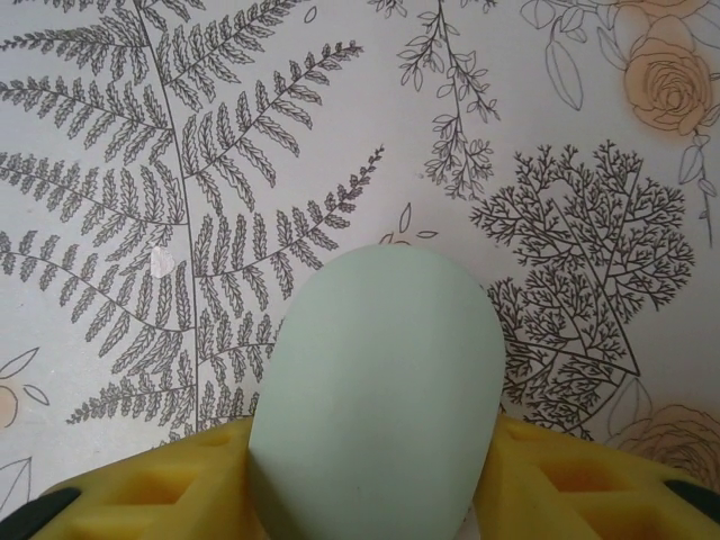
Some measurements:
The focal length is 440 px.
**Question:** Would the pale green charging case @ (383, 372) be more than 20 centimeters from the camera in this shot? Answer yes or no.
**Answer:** no

